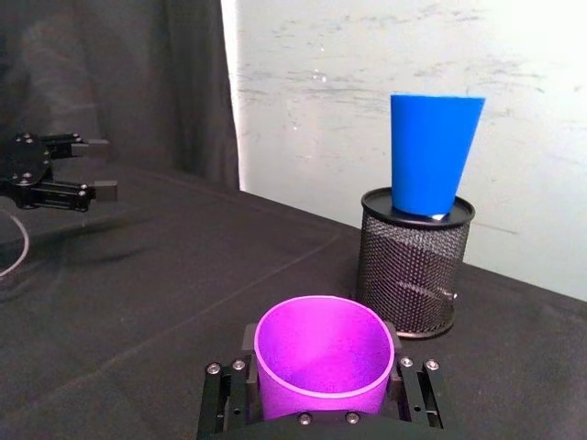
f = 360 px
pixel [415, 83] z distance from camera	65.8 centimetres.
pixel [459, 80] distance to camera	60.3 centimetres.
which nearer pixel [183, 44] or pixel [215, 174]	Pixel [183, 44].
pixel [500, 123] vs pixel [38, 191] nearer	Pixel [38, 191].
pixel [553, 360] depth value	26.2 centimetres.
